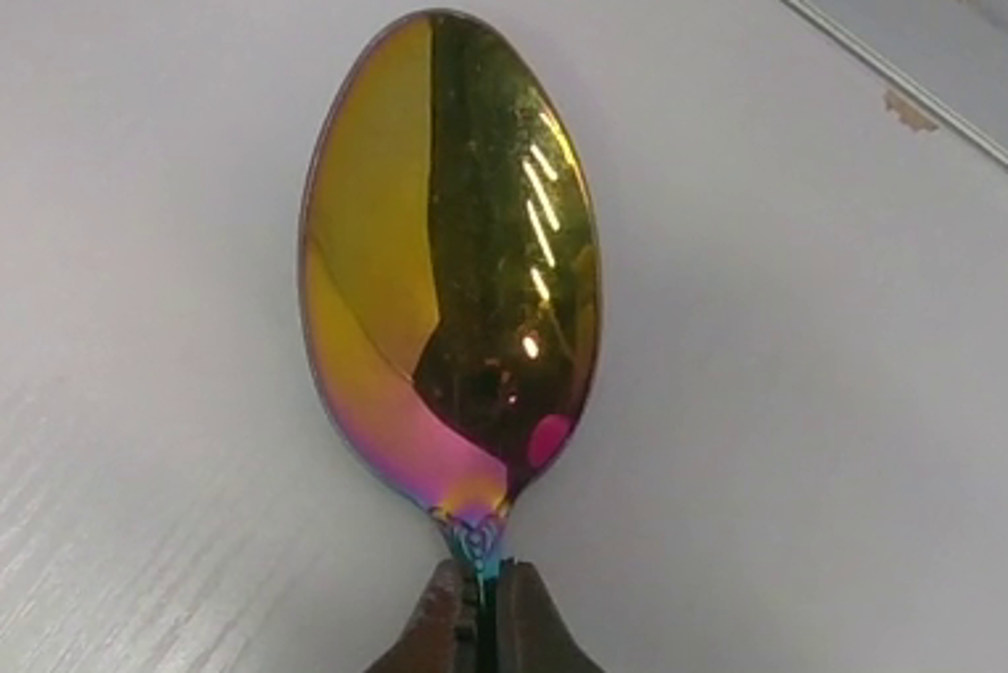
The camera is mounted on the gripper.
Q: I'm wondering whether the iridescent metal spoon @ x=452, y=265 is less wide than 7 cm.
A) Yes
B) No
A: A
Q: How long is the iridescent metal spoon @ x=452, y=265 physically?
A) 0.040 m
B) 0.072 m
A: B
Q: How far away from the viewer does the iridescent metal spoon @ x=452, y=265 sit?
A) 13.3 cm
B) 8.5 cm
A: A
